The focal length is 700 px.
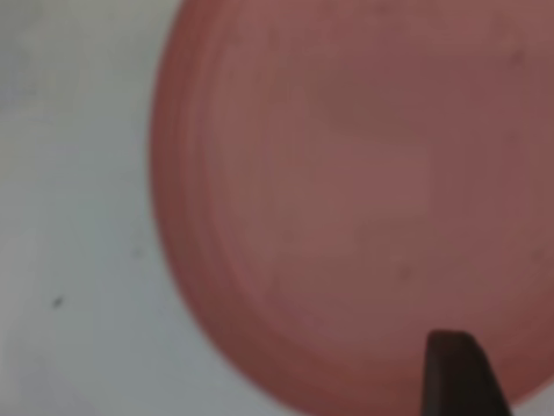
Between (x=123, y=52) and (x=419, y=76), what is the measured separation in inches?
6.22

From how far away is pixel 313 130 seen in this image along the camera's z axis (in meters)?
0.274

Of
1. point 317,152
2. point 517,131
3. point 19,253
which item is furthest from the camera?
point 19,253

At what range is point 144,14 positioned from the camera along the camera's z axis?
0.334 metres

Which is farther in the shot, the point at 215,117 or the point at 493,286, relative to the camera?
the point at 215,117

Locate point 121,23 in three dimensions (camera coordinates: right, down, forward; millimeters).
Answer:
(-75, -89, 343)

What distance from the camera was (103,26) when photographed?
0.351m

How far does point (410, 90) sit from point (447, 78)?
0.046 ft

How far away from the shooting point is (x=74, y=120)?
0.363 m

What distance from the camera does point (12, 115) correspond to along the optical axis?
395mm

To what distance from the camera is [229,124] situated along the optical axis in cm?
30.0

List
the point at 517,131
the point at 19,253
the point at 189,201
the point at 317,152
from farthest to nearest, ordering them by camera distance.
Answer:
1. the point at 19,253
2. the point at 189,201
3. the point at 317,152
4. the point at 517,131

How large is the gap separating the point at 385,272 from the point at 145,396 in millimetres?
139

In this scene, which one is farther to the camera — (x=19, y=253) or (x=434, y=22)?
(x=19, y=253)

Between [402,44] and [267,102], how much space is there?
6.2cm

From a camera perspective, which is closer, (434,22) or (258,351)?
(434,22)

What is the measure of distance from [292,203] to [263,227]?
17 millimetres

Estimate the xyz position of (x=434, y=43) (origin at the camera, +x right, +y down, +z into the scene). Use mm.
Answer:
(54, -57, 244)

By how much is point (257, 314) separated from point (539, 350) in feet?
0.368

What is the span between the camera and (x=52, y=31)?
1.228 feet

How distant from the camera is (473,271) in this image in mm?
236

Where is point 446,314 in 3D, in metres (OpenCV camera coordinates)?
(0.057, 0.036, 0.241)

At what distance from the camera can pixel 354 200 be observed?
26.3 cm
